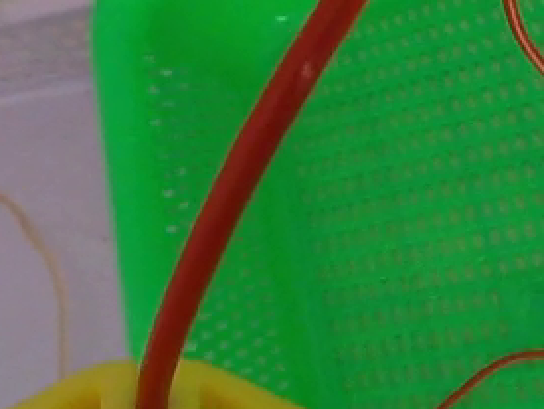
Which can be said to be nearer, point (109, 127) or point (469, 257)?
point (109, 127)

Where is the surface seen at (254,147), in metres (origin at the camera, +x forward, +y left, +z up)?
(0.068, 0.002, 0.005)

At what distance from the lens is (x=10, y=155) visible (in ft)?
1.390

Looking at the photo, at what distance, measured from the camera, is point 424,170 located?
34.9 cm

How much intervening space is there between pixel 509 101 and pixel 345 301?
10.9cm

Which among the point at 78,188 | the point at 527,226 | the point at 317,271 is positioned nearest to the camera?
the point at 527,226

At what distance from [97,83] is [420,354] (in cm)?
17.1

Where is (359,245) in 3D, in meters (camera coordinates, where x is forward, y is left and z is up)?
(0.352, -0.036, -0.017)

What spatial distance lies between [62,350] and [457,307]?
19.2 centimetres

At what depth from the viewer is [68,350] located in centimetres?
39.3

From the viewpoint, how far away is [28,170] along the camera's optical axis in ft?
1.371

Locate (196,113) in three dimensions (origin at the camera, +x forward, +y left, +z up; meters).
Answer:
(0.334, 0.033, 0.039)

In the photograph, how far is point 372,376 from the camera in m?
0.343

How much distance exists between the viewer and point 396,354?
1.121ft

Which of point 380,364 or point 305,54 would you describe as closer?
point 305,54

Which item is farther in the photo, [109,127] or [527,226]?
[527,226]

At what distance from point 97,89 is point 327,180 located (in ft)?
0.383

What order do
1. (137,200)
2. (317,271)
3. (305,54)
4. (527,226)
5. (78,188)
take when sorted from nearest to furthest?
(305,54) < (137,200) < (527,226) < (317,271) < (78,188)

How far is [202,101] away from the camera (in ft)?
1.123

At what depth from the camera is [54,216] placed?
0.408 m

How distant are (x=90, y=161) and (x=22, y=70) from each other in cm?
6.1

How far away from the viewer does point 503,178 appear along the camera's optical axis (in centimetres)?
33.8

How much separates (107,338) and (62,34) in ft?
0.497
